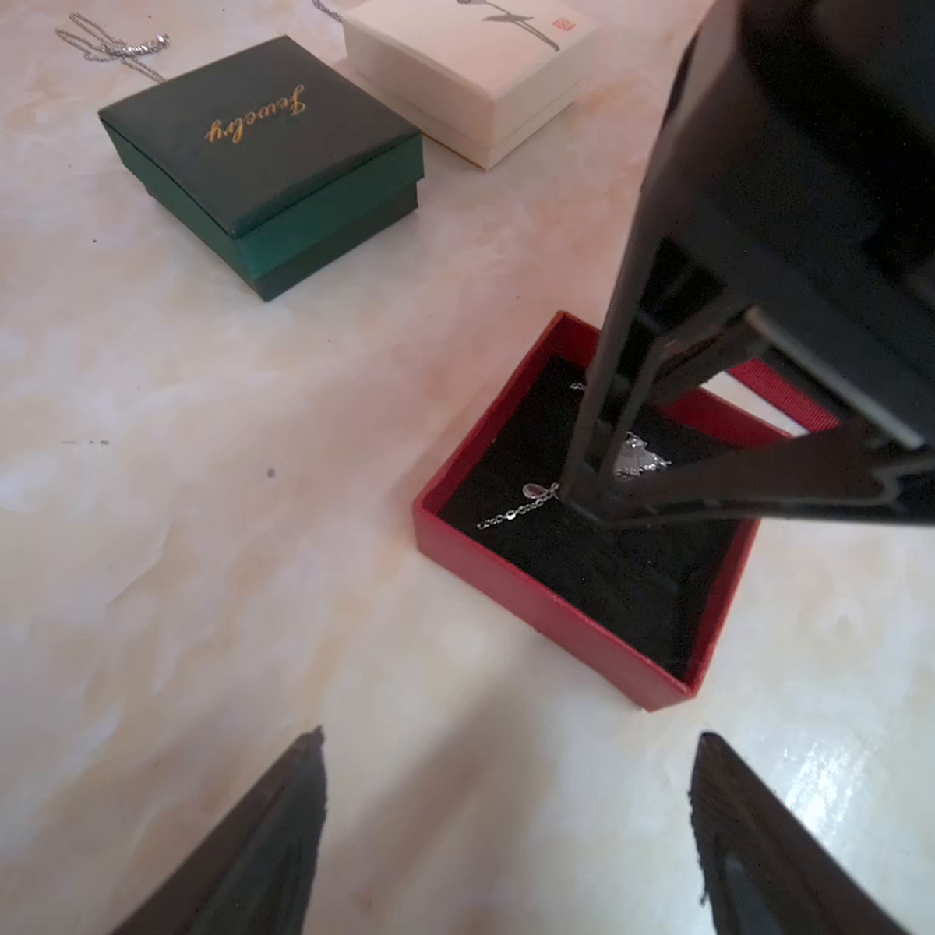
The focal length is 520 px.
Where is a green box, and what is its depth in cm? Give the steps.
Position in the image: (275, 157)
Opposite edges: (217, 61), (338, 256)
Size in the image = √((338 − 217)² + (256 − 61)²) = 229 px
Physical size ≈ 8.8 cm
Distance = focal length × physical size ÷ size in the image = 520 × 8.8 ÷ 229 = 20.0 cm
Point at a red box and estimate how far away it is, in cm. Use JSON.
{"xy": [534, 595], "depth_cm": 13.4}
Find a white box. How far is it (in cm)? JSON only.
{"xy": [478, 69], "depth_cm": 22.7}
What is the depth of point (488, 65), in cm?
22.9
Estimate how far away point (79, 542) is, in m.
0.154
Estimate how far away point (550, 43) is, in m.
0.242
